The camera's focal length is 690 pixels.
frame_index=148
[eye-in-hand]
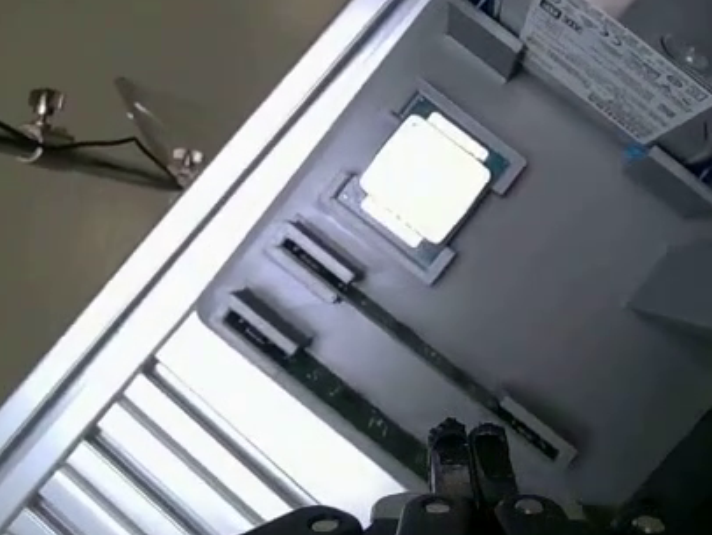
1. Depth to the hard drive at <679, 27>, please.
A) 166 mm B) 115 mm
A
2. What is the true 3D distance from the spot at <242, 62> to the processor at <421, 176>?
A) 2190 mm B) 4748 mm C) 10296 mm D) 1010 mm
D
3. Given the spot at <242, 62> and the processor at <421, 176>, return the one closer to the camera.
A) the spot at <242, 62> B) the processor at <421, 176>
B
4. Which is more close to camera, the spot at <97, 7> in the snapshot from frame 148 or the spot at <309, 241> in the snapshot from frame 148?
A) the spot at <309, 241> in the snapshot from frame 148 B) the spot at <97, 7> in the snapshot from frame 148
A
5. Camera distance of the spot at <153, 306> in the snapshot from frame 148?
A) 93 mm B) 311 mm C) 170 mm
B
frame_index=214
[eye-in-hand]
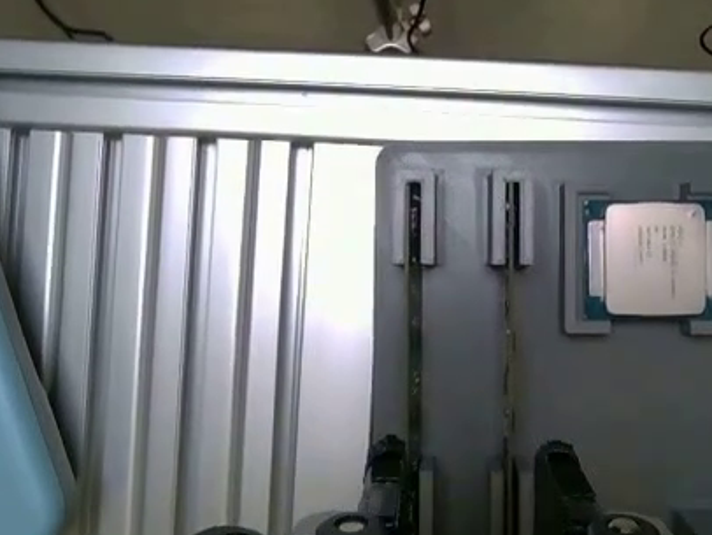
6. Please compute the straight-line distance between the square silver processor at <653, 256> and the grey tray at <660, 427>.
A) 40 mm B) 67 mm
B
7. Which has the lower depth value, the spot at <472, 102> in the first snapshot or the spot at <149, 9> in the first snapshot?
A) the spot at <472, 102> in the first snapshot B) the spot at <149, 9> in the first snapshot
A
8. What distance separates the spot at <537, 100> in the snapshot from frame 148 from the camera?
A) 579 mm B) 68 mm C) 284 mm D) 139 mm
C
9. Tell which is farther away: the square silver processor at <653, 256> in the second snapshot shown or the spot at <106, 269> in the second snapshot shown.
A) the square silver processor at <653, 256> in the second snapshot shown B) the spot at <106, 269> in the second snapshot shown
B
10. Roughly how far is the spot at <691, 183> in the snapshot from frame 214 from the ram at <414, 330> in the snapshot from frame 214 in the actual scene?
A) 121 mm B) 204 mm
A
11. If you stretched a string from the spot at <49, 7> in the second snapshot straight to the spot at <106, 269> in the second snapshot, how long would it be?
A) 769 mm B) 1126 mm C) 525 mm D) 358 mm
B
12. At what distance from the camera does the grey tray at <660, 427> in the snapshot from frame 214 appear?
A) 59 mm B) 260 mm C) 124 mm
B
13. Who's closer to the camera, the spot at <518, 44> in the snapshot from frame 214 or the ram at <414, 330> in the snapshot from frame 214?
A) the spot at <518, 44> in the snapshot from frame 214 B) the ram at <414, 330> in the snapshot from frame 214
B
